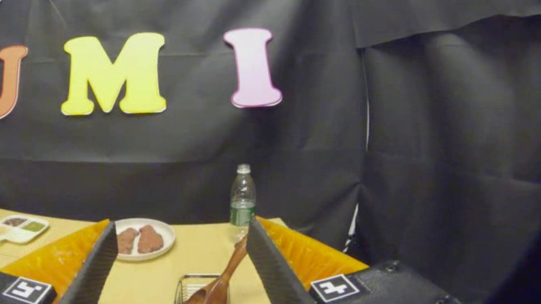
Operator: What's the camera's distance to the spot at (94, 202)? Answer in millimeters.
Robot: around 705 millimeters
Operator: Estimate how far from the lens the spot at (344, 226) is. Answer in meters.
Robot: around 1.064 meters
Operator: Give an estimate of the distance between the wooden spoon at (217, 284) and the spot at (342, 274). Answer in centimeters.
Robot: around 29.3 centimeters
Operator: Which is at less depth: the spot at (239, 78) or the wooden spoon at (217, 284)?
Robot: the wooden spoon at (217, 284)
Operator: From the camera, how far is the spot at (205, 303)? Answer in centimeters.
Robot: around 29.5 centimeters
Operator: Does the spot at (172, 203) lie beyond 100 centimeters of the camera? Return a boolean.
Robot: false
